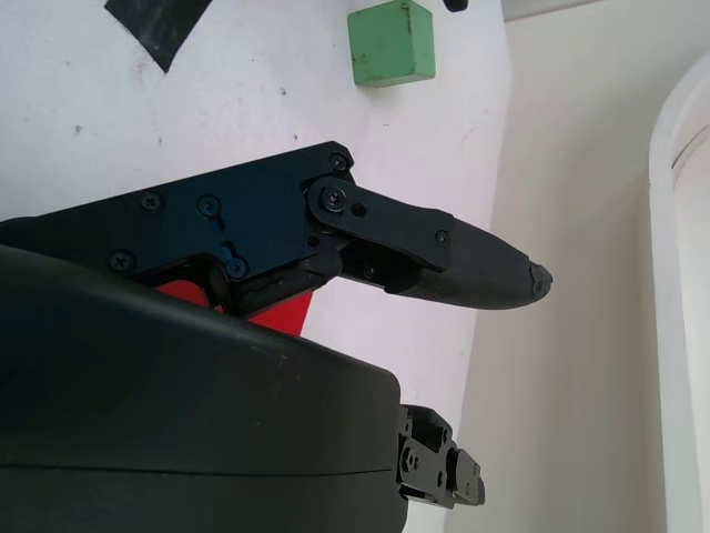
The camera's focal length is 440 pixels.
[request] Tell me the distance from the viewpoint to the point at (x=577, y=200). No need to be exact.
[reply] 1020 millimetres
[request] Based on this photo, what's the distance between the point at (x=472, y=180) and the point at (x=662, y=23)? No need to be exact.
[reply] 1101 millimetres
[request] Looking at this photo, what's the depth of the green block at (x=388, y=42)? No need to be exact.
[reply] 303 millimetres
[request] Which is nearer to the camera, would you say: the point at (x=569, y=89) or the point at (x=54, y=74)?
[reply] The point at (x=54, y=74)
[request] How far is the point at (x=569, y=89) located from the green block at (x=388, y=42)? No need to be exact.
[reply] 1159 millimetres
